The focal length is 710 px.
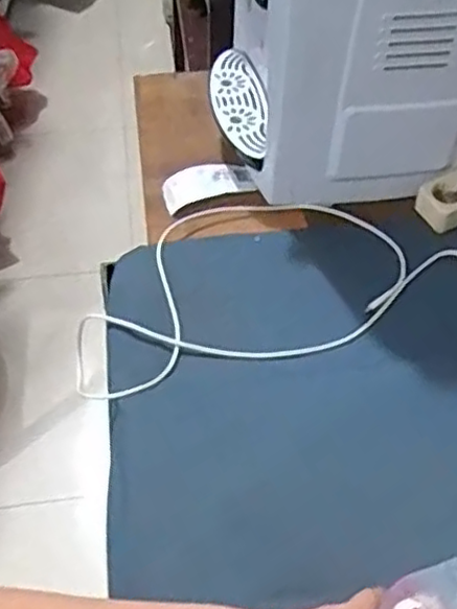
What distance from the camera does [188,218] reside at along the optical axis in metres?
0.900

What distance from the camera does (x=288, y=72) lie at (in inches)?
30.82

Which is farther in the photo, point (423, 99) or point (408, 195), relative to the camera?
point (408, 195)

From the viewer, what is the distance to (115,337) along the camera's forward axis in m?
0.786

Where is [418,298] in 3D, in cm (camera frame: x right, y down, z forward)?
(21.8, -0.8, 80.6)

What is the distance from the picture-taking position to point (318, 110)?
802 millimetres

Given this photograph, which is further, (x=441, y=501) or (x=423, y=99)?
(x=423, y=99)

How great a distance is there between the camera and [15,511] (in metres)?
1.489

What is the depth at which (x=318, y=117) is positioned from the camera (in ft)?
2.652

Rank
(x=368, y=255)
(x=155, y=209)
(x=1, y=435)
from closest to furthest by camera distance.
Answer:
(x=368, y=255) < (x=155, y=209) < (x=1, y=435)

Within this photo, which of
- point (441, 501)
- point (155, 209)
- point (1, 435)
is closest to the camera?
point (441, 501)

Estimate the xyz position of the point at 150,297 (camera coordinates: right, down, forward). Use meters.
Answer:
(-0.089, -0.009, 0.806)

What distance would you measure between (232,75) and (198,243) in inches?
11.14

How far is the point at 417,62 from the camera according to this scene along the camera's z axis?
2.492 feet

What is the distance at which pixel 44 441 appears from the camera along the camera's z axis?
5.119 feet

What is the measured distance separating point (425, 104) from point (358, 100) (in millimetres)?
83

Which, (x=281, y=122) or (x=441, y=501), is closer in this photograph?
(x=441, y=501)

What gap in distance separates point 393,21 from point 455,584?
0.533 metres

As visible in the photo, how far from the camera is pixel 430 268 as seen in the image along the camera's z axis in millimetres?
825

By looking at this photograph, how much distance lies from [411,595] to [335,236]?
1.532 ft

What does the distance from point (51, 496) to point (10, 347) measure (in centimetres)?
43.2

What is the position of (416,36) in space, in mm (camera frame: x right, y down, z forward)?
(203, -289, 733)

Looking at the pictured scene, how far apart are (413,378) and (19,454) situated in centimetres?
107.0
